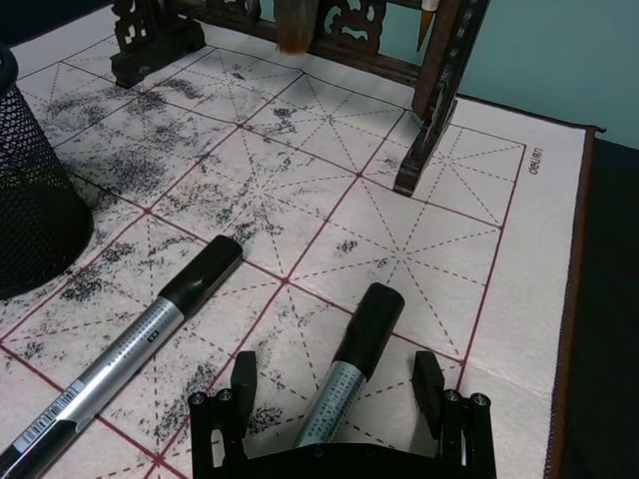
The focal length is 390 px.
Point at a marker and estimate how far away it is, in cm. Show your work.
Position in the image: (61, 423)
Edges: (108, 349), (133, 373)
Size in the image = √((133 - 108)² + (373 - 349)²) = 35 px
True size ≈ 1.5 cm
Depth = focal length × true size / size in the image = 390 × 1.5 / 35 = 16.7 cm
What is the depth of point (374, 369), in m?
0.188
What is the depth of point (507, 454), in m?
0.165
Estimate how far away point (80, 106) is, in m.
0.311
